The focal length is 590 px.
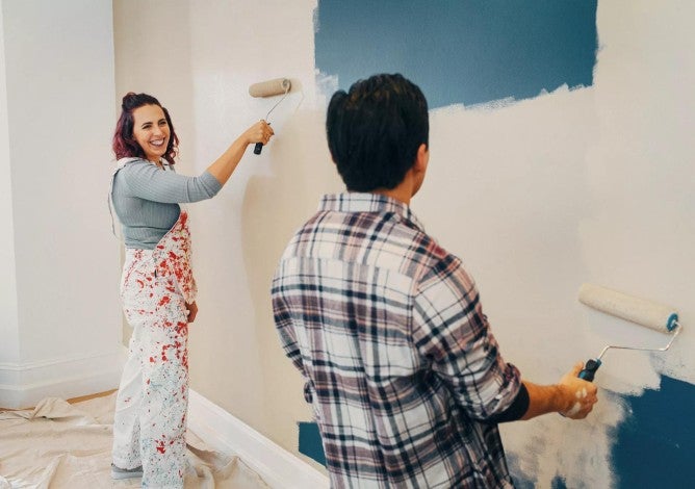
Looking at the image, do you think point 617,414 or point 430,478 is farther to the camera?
point 617,414

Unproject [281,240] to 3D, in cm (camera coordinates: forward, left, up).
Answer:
(190, 21, 1)

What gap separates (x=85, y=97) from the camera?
114 inches

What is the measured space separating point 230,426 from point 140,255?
76 cm

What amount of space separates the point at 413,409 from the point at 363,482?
6.3 inches

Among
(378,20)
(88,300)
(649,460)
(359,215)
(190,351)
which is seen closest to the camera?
(359,215)

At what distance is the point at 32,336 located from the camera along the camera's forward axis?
111 inches

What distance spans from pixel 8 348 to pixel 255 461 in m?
1.48

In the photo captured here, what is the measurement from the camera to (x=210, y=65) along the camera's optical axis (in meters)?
2.16

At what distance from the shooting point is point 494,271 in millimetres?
1285

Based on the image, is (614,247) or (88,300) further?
(88,300)

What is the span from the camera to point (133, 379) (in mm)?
2033

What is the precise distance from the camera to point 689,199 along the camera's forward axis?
962 mm

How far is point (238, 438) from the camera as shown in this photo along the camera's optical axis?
2.20 meters

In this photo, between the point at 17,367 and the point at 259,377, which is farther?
the point at 17,367

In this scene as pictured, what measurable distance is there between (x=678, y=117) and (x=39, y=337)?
112 inches

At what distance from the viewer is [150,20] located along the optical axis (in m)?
2.56

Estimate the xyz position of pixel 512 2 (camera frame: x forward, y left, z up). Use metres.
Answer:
(1.18, -0.33, 0.48)

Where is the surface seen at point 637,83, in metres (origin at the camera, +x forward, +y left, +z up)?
(1.01, -0.49, 0.27)

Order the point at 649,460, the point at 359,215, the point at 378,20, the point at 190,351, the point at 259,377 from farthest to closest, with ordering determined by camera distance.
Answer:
the point at 190,351, the point at 259,377, the point at 378,20, the point at 649,460, the point at 359,215

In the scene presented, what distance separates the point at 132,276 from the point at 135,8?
4.66ft

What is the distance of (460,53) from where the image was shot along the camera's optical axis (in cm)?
128

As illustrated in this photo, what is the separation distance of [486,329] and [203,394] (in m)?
1.88
